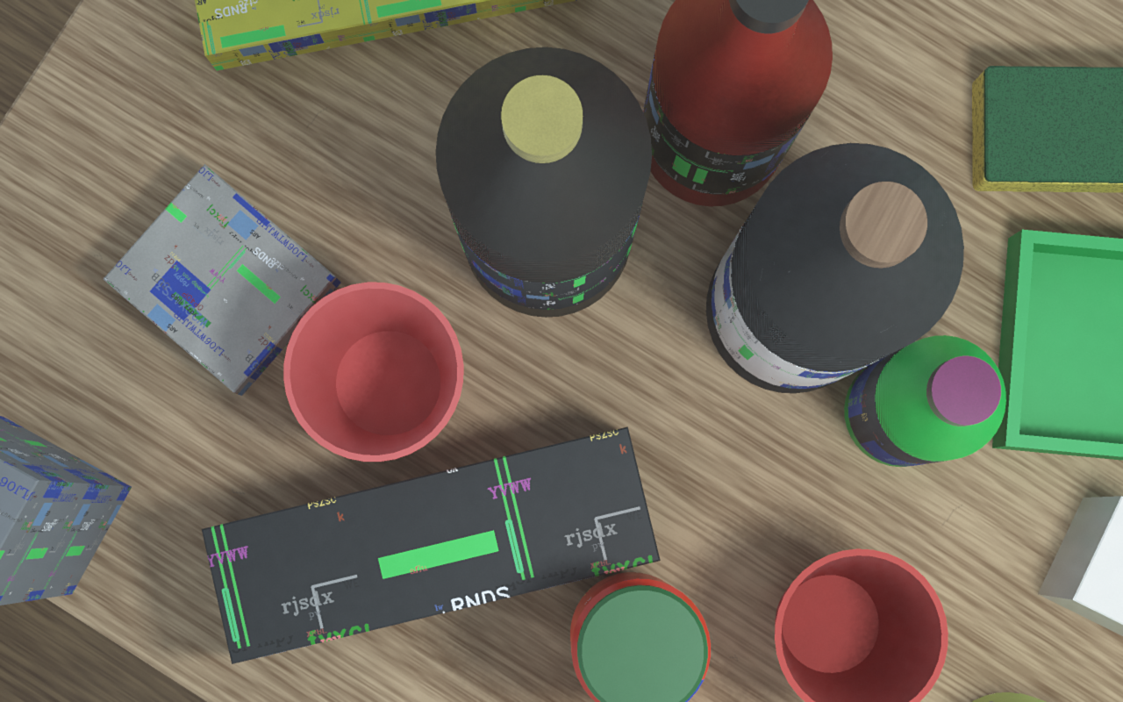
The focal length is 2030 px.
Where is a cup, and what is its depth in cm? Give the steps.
Pixel: (373, 371)
Opposite edges: (283, 372), (462, 372)
Span in pixels = 462 - 283 = 179 px
Actual span ≈ 8.5 cm
Distance = focal length · actual span / span in pixels = 2030 · 8.5 / 179 = 96.4 cm
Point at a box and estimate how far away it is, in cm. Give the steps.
Pixel: (221, 280)
Opposite edges: (172, 338), (272, 222)
Span in pixels = √((272 - 172)² + (338 - 222)²) = 153 px
Actual span ≈ 7.7 cm
Distance = focal length · actual span / span in pixels = 2030 · 7.7 / 153 = 102.2 cm
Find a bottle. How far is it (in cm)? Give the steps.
Pixel: (545, 177)
Opposite edges: (436, 154), (642, 205)
Span in pixels = √((642 - 436)² + (205 - 154)²) = 212 px
Actual span ≈ 8.5 cm
Distance = focal length · actual span / span in pixels = 2030 · 8.5 / 212 = 81.4 cm
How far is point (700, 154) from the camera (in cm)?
92.4
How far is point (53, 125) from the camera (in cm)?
106.2
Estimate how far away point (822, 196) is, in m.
0.79
